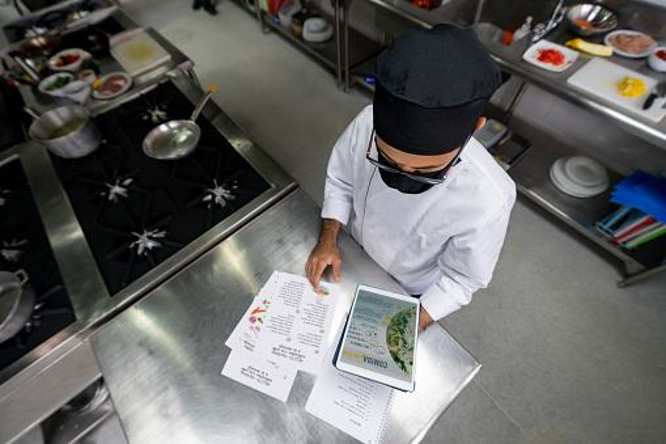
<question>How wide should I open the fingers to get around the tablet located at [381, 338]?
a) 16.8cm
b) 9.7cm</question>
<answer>a</answer>
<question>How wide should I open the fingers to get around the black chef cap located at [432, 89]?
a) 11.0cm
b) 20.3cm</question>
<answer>b</answer>
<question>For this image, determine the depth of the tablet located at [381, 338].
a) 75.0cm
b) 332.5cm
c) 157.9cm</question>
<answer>a</answer>
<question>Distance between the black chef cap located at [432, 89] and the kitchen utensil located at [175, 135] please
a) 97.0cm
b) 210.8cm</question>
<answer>a</answer>
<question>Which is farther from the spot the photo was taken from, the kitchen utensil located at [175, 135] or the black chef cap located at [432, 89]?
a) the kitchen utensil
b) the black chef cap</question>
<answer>a</answer>
